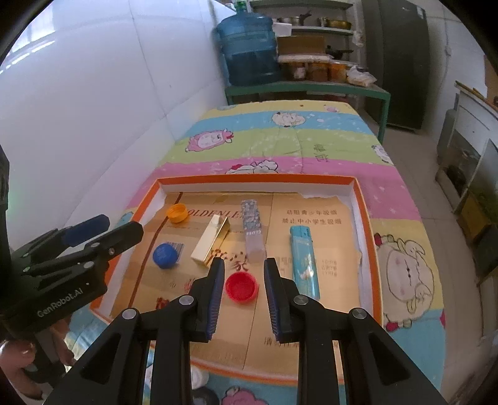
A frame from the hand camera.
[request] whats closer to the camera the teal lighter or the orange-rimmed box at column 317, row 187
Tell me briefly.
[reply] Pretty sure it's the teal lighter.
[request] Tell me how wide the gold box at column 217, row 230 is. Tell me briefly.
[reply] Close to 24mm.
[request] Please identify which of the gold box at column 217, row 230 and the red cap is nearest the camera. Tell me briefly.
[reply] The red cap is closest.
